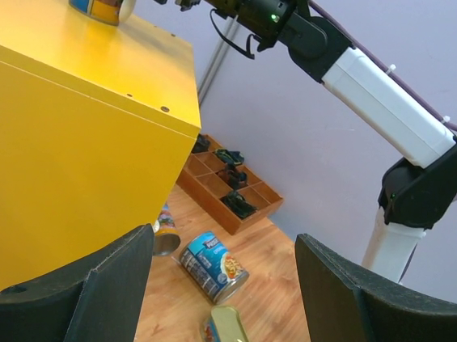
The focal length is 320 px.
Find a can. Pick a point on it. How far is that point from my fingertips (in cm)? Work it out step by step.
Where the fingertips would meet: pixel (223, 236), depth: about 14.9 cm
Can: pixel (218, 274), depth: about 56.0 cm
Forward = object depth - fingertip depth = 56.0 - 14.9 = 41.1 cm
Right of the fingertips: about -1.0 cm
Down from the fingertips: about 11.9 cm
Distance = sqrt(forward^2 + right^2 + down^2) = sqrt(41.1^2 + (-1.0)^2 + 11.9^2) = 42.8 cm
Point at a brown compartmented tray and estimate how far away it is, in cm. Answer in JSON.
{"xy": [199, 179], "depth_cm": 84.3}
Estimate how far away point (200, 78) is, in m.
1.01
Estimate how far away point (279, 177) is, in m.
0.97
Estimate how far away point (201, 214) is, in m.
0.79
